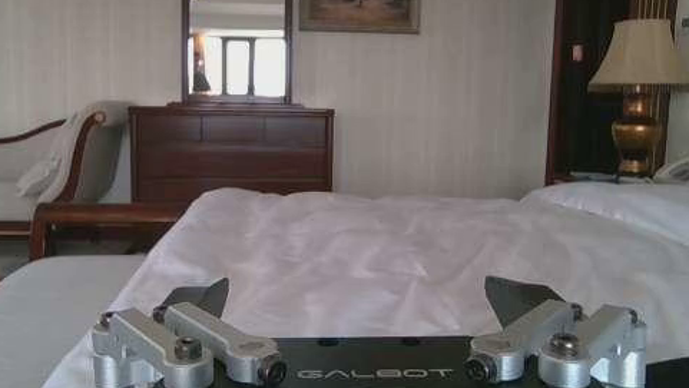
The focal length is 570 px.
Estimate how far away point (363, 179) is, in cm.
382.2
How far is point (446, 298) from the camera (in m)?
0.839
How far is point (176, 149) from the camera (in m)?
3.195
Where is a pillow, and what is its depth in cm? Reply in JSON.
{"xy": [36, 179], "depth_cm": 297.2}
